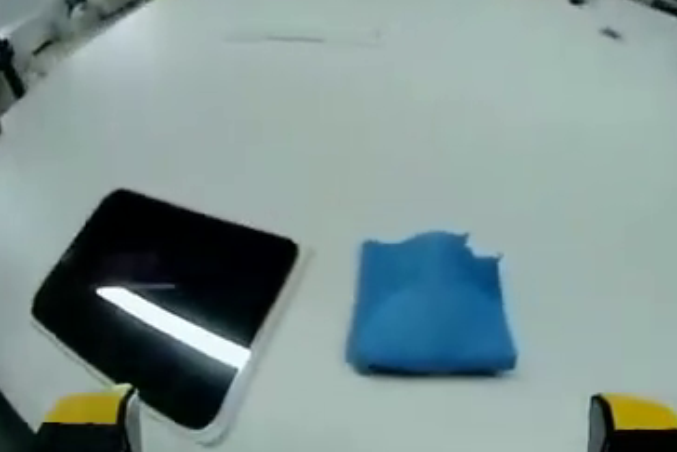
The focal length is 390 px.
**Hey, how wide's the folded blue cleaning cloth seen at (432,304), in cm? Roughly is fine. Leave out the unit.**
10

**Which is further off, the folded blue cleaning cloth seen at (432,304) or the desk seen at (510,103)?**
desk

